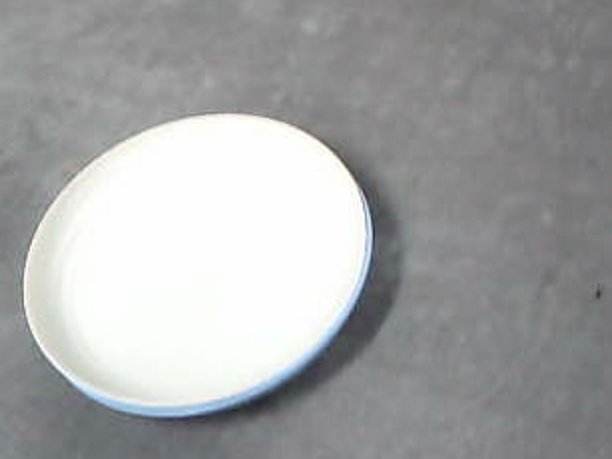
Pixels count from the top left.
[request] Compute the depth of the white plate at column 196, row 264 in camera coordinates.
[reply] About 529 millimeters.
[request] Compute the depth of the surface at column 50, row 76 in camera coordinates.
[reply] About 703 millimeters.
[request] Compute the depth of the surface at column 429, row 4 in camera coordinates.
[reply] About 637 millimeters.
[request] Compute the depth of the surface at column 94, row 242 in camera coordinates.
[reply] About 556 millimeters.
